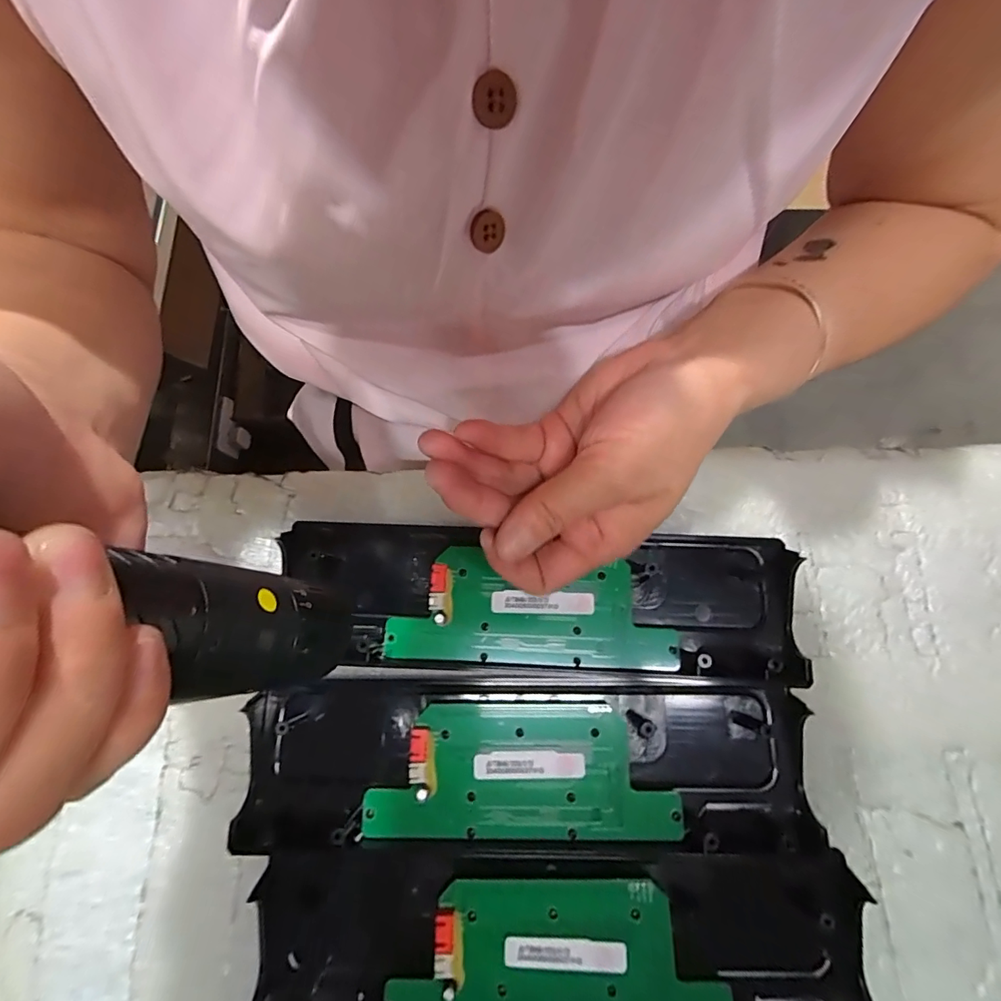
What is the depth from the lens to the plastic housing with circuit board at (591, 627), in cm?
23.5
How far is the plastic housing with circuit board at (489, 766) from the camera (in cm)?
21.9
